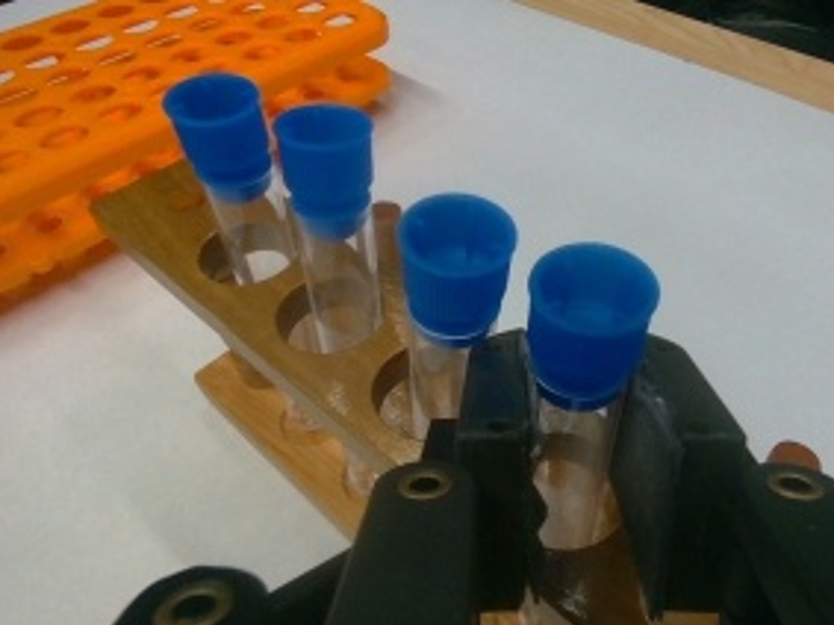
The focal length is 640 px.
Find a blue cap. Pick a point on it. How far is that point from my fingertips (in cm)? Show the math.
Where the fingertips would meet: pixel (559, 390), depth ≈ 11.2 cm
Blue cap: pixel (593, 290), depth ≈ 7.1 cm
Forward = object depth - fingertip depth = 7.1 - 11.2 = -4.1 cm
Right of the fingertips ≈ 0.1 cm
Down from the fingertips ≈ -1.3 cm
Total distance = √(forward² + right² + down²) = √((-4.1)² + 0.1² + (-1.3)²) = 4.3 cm
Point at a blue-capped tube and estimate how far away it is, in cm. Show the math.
Location: (213, 104)
Edges: (200, 74), (281, 270)
Size in the image = √((281 - 200)² + (270 - 74)²) = 212 px
Real size ≈ 4.1 cm
Distance from the camera = focal length · real size / size in the image = 640 · 4.1 / 212 = 12.4 cm
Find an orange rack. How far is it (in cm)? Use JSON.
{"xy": [25, 122], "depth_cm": 25.6}
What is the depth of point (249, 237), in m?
0.131
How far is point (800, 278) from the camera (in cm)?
26.1
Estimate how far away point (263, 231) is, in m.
0.131
